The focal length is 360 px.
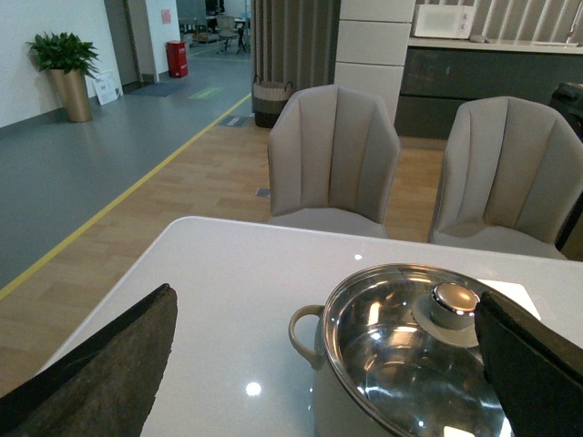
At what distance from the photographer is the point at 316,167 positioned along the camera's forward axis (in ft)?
4.721

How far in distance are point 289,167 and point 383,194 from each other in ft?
1.211

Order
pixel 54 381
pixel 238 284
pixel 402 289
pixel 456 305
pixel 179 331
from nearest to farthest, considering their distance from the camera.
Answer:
pixel 54 381
pixel 456 305
pixel 402 289
pixel 179 331
pixel 238 284

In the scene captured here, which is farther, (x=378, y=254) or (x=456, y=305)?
(x=378, y=254)

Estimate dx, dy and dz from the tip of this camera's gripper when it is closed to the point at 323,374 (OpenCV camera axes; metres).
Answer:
(0.024, 0.127, 0.253)

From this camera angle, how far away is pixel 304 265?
706 millimetres

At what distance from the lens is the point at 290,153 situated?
1373 mm

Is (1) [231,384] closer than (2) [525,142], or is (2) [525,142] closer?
(1) [231,384]

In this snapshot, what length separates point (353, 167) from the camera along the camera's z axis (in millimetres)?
1405

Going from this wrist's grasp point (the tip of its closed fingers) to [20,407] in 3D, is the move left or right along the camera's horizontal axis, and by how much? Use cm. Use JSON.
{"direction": "left", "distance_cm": 5.3}

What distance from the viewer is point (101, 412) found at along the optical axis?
0.068 meters

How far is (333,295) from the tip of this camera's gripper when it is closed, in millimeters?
319

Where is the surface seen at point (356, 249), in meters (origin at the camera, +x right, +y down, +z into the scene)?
(0.136, 0.054, 0.749)

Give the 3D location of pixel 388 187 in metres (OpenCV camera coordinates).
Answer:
(0.357, -0.133, 1.328)

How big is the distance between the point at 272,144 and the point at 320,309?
987 millimetres

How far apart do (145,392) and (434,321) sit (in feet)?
0.983

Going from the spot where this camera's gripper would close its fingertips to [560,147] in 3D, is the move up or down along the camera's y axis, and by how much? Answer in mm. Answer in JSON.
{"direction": "up", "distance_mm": 275}

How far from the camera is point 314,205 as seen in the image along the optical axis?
151.4cm

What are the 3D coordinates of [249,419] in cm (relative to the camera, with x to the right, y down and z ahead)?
(-5.0, 23.8, 43.9)

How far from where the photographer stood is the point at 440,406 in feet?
1.311

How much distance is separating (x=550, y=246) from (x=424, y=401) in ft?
3.953

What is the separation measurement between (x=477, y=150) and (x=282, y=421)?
3.759 feet

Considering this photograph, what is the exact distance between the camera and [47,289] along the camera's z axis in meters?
1.766

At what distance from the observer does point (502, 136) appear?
1.238 meters

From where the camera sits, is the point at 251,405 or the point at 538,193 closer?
the point at 251,405

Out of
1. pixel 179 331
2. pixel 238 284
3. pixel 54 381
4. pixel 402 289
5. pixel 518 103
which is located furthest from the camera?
pixel 518 103
